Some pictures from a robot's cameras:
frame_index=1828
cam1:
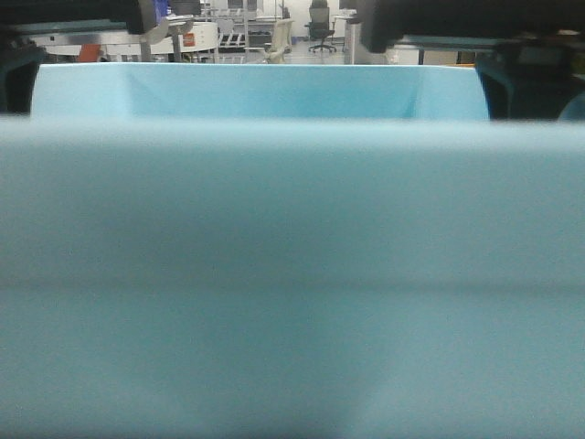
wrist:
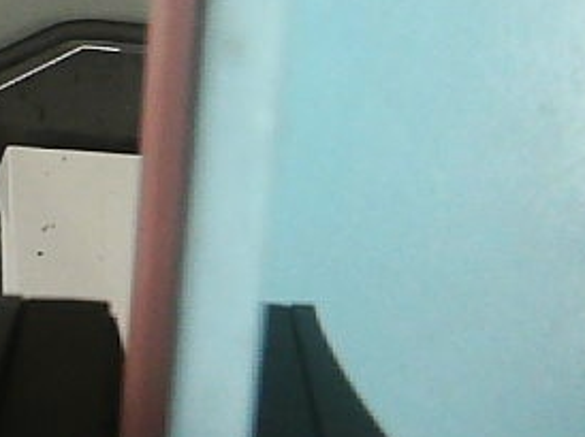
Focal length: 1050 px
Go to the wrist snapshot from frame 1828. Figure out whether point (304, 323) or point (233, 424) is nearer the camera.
Point (233, 424).
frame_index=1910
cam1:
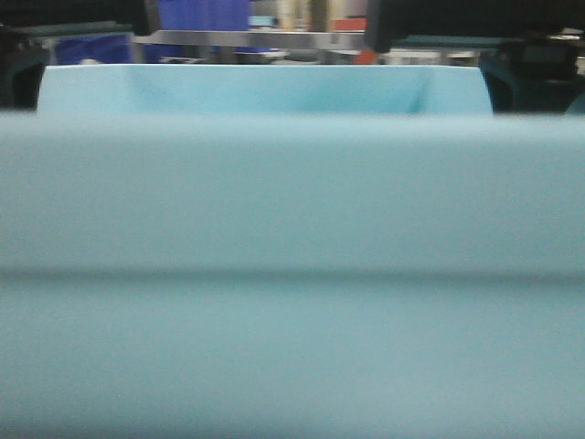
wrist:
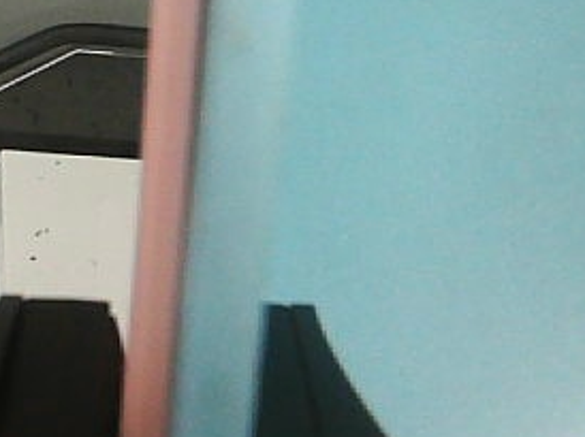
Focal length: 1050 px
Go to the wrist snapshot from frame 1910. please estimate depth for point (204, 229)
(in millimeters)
84 mm.
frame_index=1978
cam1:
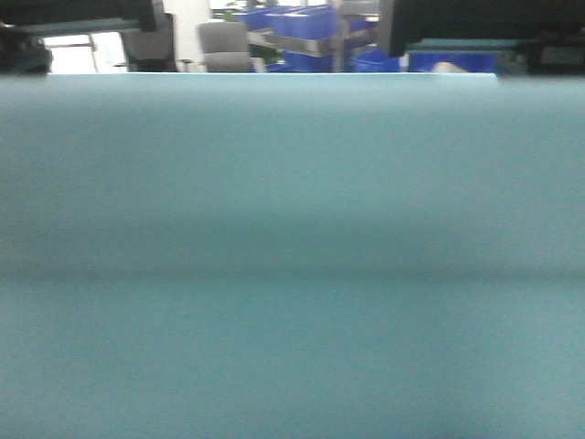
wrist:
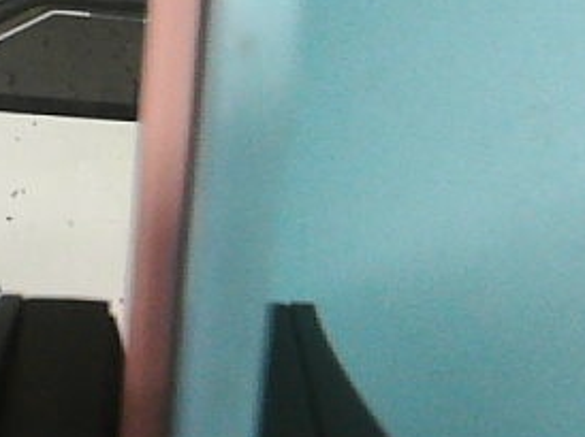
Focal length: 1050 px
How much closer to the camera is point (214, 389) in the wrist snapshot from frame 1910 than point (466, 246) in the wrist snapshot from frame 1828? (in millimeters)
115 mm.
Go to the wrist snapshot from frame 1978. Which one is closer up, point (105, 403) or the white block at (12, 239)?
Point (105, 403).
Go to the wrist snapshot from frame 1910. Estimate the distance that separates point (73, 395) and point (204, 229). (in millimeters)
24 mm.
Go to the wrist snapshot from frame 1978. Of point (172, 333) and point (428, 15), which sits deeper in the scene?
Point (428, 15).
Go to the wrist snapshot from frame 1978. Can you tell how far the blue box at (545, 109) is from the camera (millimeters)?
174 mm.
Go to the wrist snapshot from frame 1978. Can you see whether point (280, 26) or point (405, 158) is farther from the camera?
Point (405, 158).
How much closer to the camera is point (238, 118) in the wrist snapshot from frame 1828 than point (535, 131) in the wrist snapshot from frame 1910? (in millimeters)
106 mm.
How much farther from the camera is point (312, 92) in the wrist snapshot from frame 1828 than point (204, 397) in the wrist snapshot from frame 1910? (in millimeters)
109 mm.
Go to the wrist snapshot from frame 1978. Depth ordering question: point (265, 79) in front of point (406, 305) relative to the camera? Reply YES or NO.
YES.
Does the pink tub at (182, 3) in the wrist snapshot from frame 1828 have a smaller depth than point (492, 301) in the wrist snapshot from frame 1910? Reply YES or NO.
YES.
